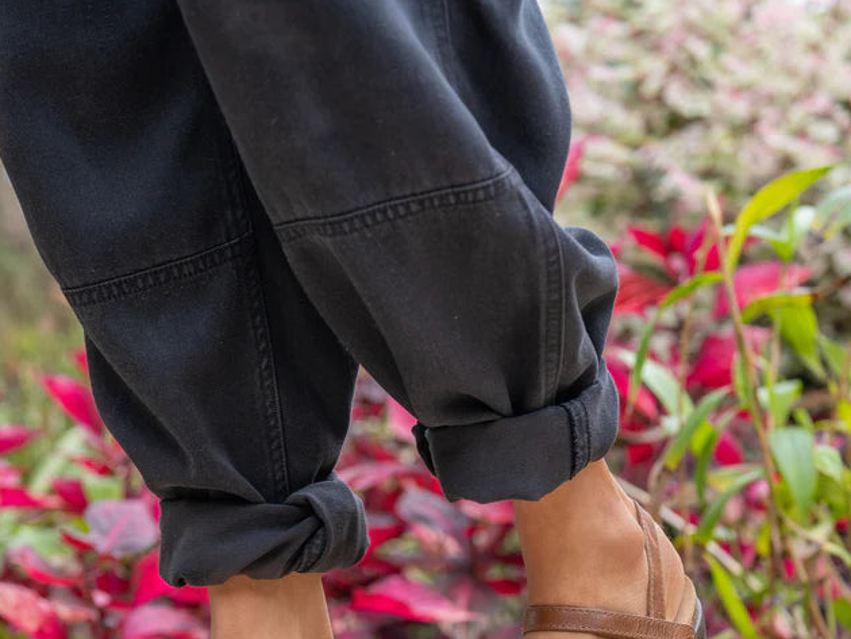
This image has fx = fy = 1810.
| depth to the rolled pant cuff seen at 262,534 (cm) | 105.6 |
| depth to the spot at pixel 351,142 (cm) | 93.9 |
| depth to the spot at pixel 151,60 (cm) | 103.2 |
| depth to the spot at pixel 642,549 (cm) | 108.4 |
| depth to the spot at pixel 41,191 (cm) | 102.9 |
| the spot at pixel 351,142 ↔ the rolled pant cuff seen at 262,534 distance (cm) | 24.1 |
